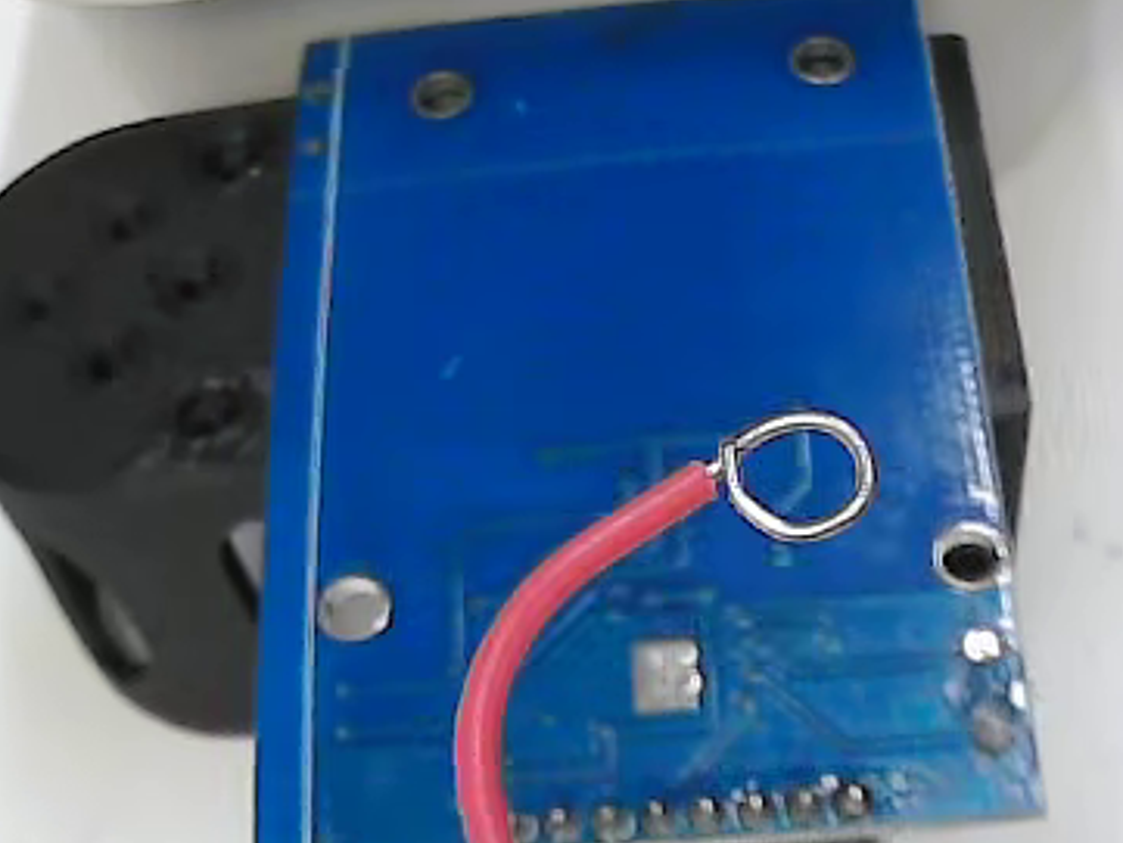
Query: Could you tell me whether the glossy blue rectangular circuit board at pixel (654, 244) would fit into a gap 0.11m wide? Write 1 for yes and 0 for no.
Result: 1
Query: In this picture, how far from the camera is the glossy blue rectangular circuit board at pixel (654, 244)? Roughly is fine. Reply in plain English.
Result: Measured from the camera, the glossy blue rectangular circuit board at pixel (654, 244) is 27cm away.
